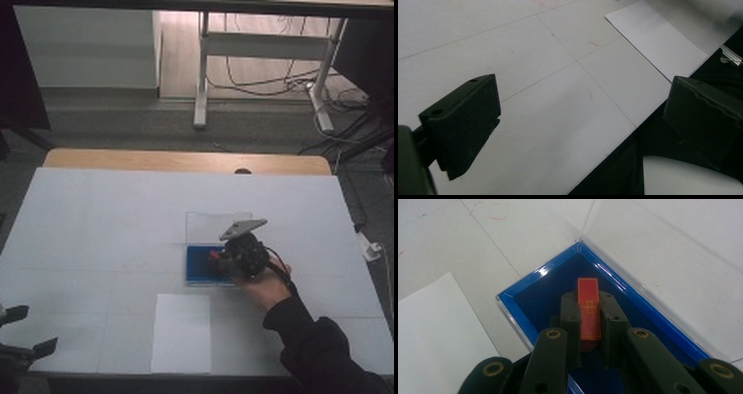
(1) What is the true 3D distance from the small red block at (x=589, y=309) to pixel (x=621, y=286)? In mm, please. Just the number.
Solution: 53
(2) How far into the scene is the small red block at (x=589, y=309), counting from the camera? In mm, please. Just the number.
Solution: 90
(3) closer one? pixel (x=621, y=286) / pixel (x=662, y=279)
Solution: pixel (x=621, y=286)
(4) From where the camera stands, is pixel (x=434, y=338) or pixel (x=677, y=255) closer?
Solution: pixel (x=434, y=338)
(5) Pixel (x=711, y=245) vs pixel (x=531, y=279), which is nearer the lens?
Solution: pixel (x=531, y=279)
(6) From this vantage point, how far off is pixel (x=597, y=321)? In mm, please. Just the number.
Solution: 88
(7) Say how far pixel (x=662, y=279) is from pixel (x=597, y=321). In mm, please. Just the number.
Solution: 99
